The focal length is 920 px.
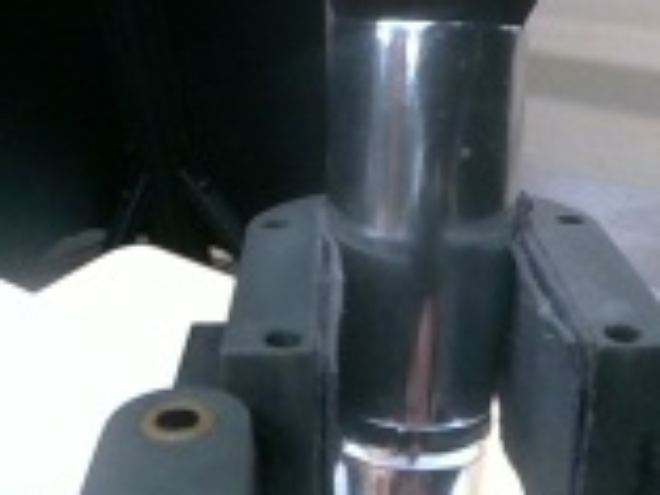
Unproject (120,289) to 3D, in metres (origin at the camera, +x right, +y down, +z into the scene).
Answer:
(-0.132, 0.026, 0.582)

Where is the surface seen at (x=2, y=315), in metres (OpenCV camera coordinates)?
(-0.188, 0.039, 0.530)

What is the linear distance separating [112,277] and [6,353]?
0.113 metres

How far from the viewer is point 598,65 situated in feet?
4.623

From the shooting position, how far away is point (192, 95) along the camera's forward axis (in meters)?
1.482

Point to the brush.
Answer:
[416, 239]

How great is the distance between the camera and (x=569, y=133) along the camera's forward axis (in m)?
1.499

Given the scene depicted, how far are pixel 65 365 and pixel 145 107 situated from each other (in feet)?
3.454

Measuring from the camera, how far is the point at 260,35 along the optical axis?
1.326 meters

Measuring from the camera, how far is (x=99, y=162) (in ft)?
5.152

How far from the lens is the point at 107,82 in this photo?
1.552 metres

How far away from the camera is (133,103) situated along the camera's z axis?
149.7 cm

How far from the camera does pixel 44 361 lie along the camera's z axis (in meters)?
0.485
